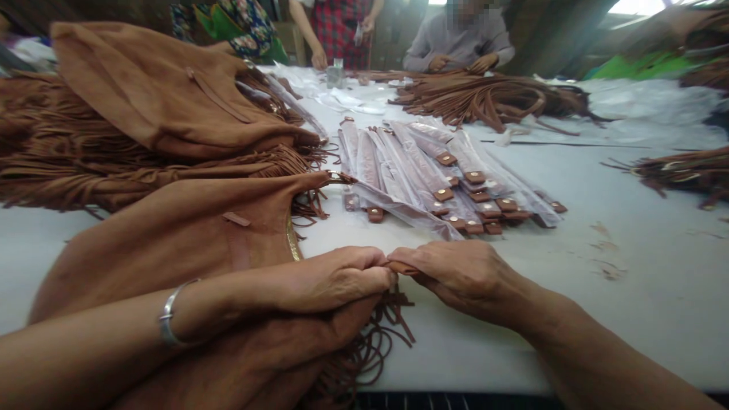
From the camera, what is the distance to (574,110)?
0.747m

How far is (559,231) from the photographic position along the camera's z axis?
1.048 ft

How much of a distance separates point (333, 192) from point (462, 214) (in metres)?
0.219

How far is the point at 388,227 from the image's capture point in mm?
291

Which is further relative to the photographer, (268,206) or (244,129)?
(244,129)

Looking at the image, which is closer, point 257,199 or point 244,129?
point 257,199

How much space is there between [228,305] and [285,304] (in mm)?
40

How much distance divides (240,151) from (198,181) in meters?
0.095

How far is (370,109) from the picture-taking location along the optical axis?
66.7cm

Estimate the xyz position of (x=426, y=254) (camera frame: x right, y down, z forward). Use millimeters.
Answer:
(50, 54, 151)

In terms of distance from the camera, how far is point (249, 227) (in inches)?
9.15

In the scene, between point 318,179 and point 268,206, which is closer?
point 268,206

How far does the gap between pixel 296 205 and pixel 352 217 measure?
10.1 cm

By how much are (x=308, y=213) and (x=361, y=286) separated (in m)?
0.187

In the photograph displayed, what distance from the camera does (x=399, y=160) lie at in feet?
1.170

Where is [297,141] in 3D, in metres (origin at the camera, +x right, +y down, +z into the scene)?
(-0.145, -0.183, 0.385)

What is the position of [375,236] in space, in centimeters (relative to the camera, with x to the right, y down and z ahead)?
(1.7, 6.6, 28.6)

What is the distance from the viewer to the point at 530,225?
32.9 cm

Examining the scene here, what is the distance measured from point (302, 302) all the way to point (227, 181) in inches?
8.44

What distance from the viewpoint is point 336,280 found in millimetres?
133

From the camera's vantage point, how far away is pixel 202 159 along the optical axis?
10.12 inches
